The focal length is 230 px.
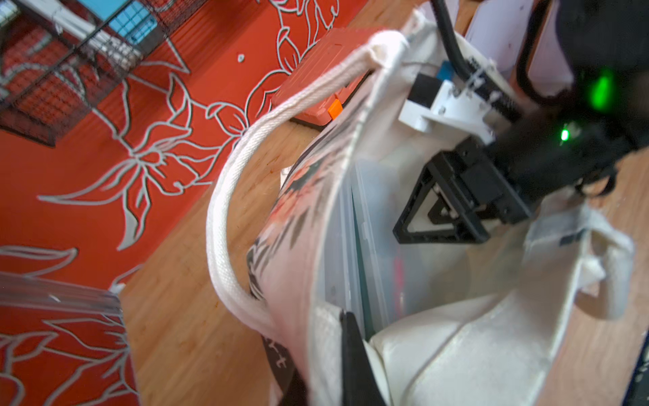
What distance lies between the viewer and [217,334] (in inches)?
14.81

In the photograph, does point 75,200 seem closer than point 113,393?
No

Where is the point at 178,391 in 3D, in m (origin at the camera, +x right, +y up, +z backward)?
(-0.236, -0.287, -0.357)

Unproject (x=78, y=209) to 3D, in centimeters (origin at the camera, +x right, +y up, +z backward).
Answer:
(-50.1, -2.5, -45.5)

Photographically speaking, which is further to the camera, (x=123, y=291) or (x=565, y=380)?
(x=123, y=291)

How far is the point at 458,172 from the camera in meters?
0.17

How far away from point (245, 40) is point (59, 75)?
1.142ft

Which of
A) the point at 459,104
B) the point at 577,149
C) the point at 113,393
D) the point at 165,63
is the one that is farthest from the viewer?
the point at 165,63

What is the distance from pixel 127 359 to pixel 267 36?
0.74m

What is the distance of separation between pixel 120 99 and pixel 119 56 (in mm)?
165

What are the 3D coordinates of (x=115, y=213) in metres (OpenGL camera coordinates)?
(-0.467, -0.036, -0.498)

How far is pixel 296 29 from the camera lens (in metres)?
0.64

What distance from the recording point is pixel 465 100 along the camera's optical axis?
182 mm

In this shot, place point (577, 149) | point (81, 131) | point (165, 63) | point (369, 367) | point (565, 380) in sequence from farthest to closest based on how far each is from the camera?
point (165, 63) → point (81, 131) → point (565, 380) → point (577, 149) → point (369, 367)

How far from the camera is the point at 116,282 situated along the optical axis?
54.9cm

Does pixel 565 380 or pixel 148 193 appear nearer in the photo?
pixel 565 380

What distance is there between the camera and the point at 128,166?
0.49 metres

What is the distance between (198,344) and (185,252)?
0.19 m

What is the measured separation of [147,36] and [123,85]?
0.562ft

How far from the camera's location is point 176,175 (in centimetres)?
55.8

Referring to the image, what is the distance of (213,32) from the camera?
1.661 feet

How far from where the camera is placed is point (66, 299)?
1.504ft

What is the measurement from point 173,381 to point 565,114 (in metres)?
0.56
